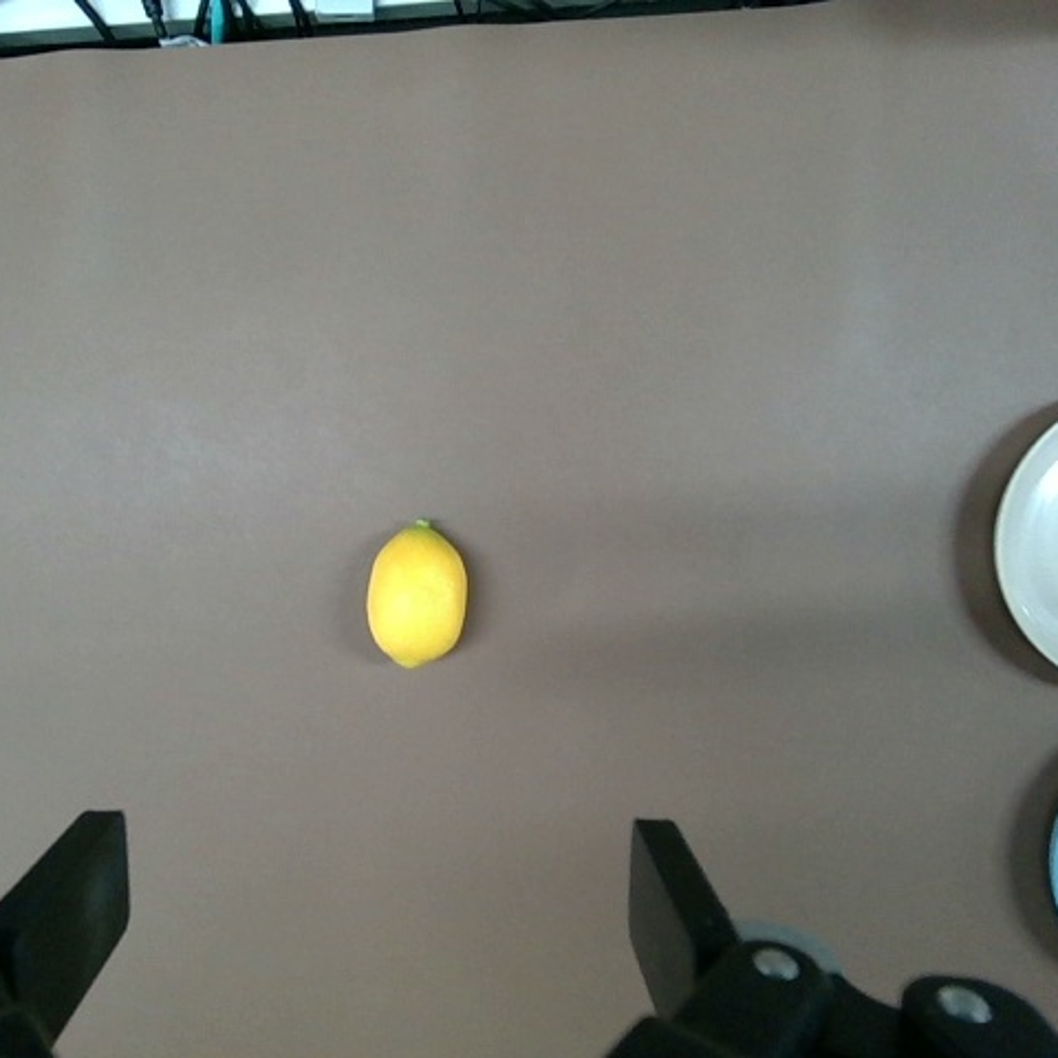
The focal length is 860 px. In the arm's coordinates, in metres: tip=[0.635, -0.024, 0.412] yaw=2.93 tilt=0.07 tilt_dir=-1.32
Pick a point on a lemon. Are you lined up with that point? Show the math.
Lemon: at (415, 607)
Where the gripper would land: (437, 625)
Error right in the image ≈ -0.013 m
Error up in the image ≈ 0.012 m
Image right, in the arm's axes = (cos(yaw), sin(yaw)) = (cos(2.93), sin(2.93)) = (-0.978, 0.210)
Image up, in the arm's axes = (-sin(yaw), cos(yaw)) = (-0.210, -0.978)
Move = error right × image right + error up × image up = -0.013 × (-0.978, 0.210) + 0.012 × (-0.210, -0.978) = (0.010, -0.014) m
New position = tip + move = (0.635, -0.024) + (0.010, -0.014) = (0.645, -0.038) m
Length of the move = √(0.010² + (-0.014)²) = 0.017 m
Lined up (within 0.02 m)? 0.017 < 0.02, so yes
